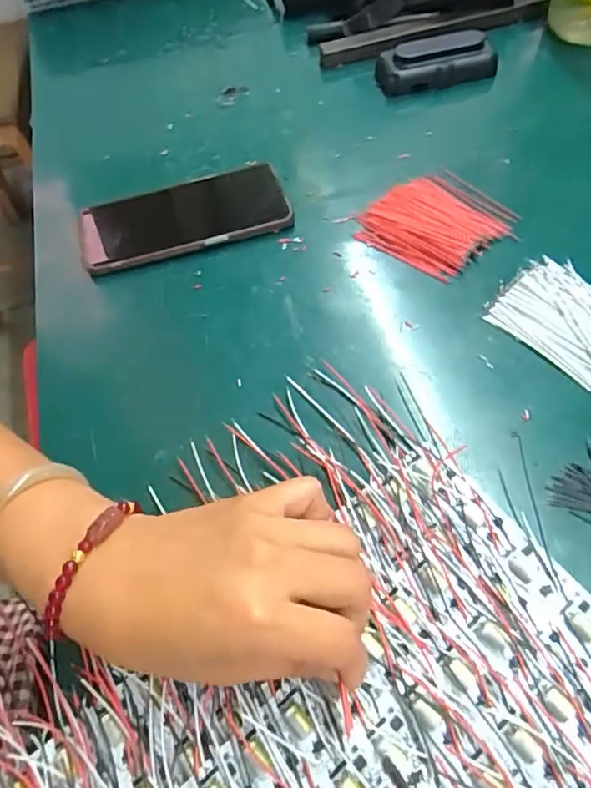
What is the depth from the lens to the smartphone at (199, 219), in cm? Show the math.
Opposite edges: (80, 244), (284, 193)
Actual span across the view ≈ 17.0 cm
Span in pixels = √((284 - 80)² + (244 - 193)²) = 210 px
Focal length ≈ 540 px
Distance = focal length × actual span / span in pixels = 540 × 17.0 / 210 = 43.7 cm
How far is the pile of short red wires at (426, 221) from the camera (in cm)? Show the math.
Opposite edges: (355, 236), (516, 217)
Actual span across the view ≈ 12.3 cm
Span in pixels = √((516 - 355)² + (236 - 217)²) = 162 px
Distance = focal length × actual span / span in pixels = 540 × 12.3 / 162 = 41.0 cm
